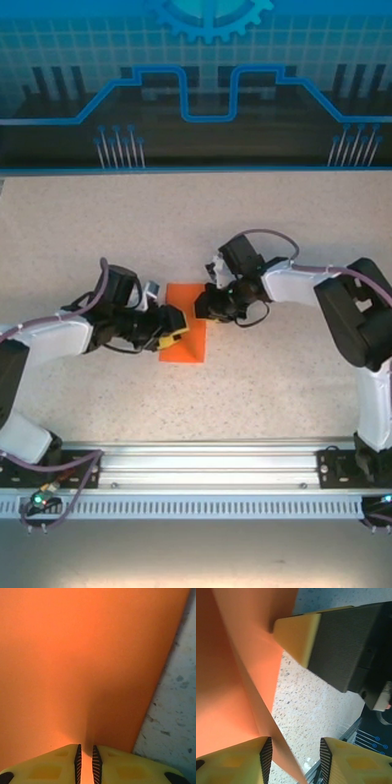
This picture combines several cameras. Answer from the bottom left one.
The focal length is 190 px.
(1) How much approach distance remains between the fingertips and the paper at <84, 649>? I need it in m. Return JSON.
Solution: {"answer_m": 0.011}
